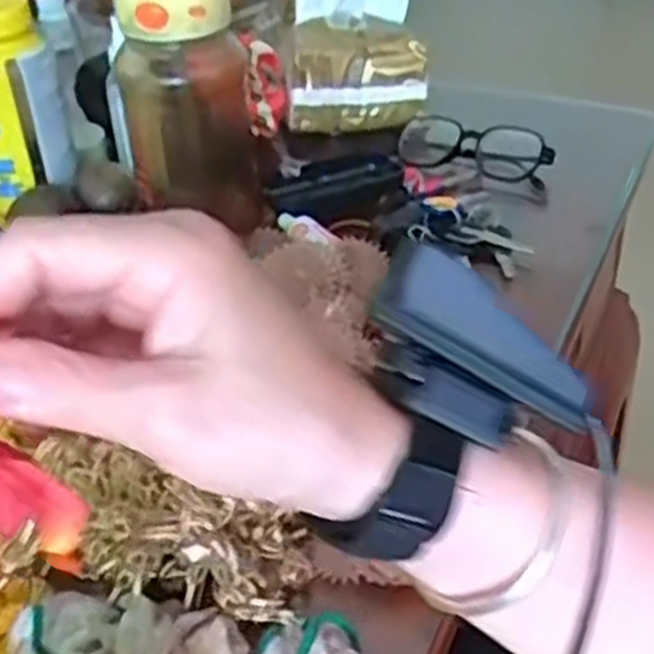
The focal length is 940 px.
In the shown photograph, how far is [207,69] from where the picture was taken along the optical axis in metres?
0.662

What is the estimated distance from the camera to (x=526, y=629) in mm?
314

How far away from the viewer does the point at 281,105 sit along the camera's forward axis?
81.1 centimetres

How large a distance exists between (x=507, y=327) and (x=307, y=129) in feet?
1.901

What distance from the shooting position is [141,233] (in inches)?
9.72

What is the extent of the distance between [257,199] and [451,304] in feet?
1.479

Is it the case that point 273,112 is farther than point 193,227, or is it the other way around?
point 273,112

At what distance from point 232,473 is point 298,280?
1.070 feet

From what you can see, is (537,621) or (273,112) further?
(273,112)

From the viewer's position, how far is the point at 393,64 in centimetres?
80.5

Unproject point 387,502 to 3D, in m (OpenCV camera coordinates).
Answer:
(0.017, 0.049, 0.261)

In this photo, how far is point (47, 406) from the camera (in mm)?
244

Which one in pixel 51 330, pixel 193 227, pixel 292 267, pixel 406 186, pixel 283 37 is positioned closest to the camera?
pixel 193 227

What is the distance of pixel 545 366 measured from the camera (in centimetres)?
26.9

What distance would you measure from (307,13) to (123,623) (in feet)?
1.883

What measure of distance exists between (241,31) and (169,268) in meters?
0.721

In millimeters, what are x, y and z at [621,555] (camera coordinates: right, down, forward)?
(95, 74, 302)

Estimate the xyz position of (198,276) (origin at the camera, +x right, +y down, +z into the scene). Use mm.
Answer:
(-34, -13, 249)

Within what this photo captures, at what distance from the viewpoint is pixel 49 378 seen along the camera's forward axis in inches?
9.52

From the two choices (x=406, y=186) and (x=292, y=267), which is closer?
(x=292, y=267)

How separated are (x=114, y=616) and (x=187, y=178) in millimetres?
335

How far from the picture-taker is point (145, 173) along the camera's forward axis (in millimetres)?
662

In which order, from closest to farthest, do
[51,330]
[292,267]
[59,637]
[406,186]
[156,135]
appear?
1. [51,330]
2. [59,637]
3. [292,267]
4. [156,135]
5. [406,186]
